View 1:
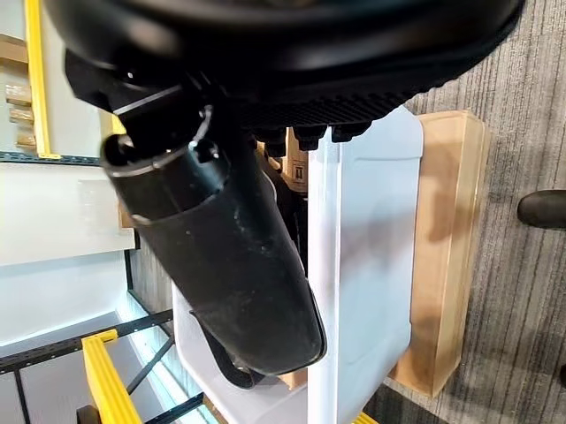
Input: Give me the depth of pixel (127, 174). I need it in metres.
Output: about 0.058m
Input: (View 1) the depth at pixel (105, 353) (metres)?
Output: about 0.818m
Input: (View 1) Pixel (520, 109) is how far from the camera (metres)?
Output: about 0.484m
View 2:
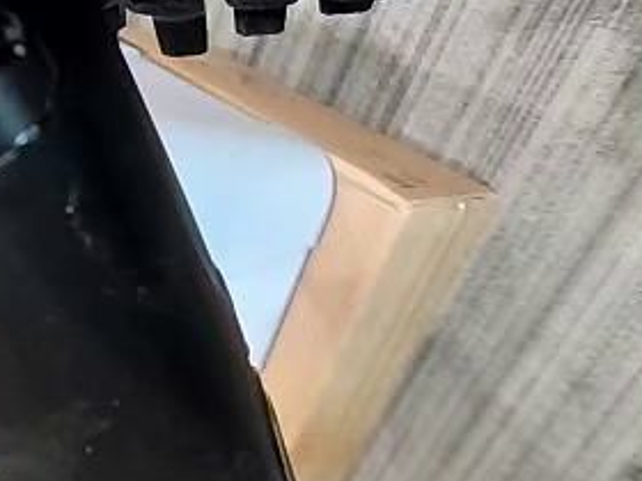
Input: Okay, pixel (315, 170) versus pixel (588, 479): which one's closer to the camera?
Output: pixel (315, 170)
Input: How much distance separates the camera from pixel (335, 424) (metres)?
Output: about 0.681m
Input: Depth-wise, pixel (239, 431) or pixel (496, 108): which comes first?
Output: pixel (239, 431)
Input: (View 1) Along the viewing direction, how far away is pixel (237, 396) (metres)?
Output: about 0.461m
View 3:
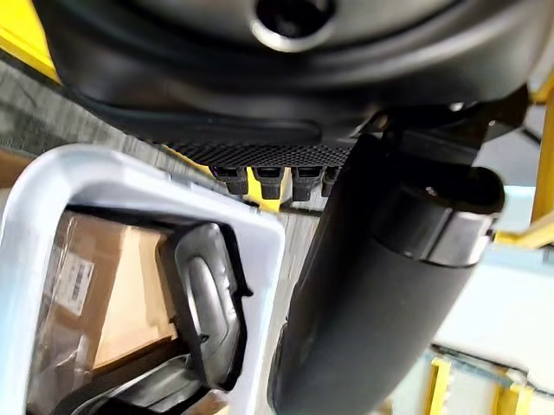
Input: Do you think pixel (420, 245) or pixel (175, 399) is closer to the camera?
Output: pixel (420, 245)
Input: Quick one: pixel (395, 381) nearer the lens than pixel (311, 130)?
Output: no
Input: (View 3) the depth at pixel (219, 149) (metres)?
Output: about 0.092m
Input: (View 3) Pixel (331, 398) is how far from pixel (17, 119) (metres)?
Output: about 0.690m
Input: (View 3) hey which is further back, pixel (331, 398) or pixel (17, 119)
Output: pixel (17, 119)
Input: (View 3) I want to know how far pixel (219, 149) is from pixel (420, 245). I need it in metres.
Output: about 0.071m
